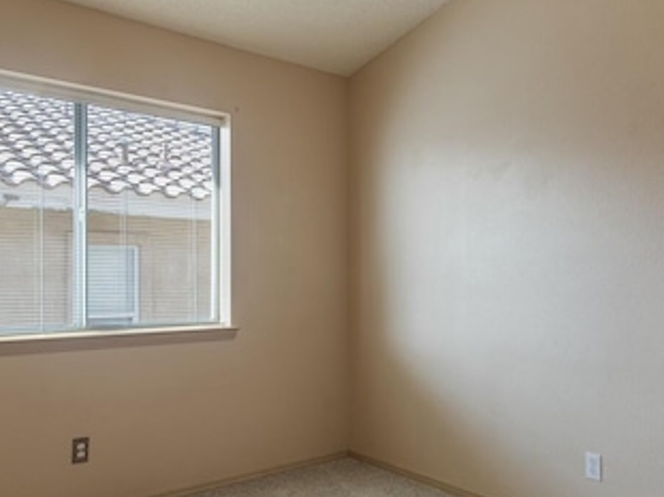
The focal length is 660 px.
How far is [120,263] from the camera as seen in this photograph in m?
3.27

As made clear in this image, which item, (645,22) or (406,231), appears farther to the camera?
(406,231)

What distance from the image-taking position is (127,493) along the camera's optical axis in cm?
315

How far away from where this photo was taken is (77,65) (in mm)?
3061

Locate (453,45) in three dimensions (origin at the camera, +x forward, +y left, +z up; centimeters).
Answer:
(337, -62, 103)

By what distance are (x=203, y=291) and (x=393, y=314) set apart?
1.06 metres

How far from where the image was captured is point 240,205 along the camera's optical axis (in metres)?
3.59

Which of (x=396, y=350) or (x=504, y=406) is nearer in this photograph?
(x=504, y=406)

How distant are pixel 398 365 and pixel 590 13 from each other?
79.4 inches

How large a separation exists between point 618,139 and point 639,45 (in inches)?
14.5

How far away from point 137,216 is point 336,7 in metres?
1.44

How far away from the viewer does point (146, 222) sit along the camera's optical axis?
336 cm

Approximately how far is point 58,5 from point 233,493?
96.8 inches

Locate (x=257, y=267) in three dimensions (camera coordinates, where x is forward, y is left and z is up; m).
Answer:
(3.66, 0.41, -0.11)

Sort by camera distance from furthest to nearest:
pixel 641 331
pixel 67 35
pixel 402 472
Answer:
pixel 402 472 > pixel 67 35 > pixel 641 331

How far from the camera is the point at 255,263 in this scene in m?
3.65

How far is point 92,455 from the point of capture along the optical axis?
3051mm

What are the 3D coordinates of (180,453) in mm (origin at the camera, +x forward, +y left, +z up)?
(3332, 756, -1030)

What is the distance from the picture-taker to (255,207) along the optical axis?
12.0 ft

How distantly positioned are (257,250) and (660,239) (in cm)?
203

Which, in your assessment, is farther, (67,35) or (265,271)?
(265,271)

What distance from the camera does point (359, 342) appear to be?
13.0ft

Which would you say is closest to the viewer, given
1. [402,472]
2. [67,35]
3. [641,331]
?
[641,331]
